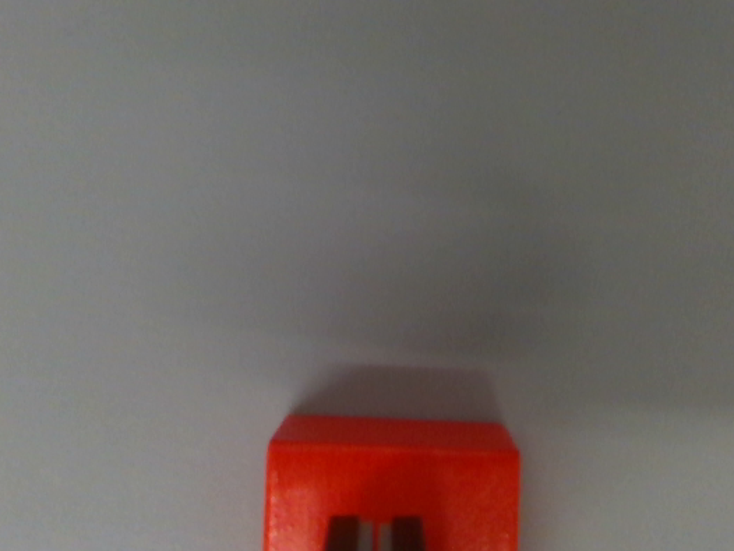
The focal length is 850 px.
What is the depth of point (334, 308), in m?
0.163
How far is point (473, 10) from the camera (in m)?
0.160
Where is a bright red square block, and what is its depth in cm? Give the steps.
Pixel: (451, 473)
Endpoints: (267, 498), (518, 498)
Size in pixels = 518 - 267 = 251 px
Real size ~ 4.3 cm
Depth = focal length * real size / size in pixels = 850 * 4.3 / 251 = 14.6 cm
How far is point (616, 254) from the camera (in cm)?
16.1
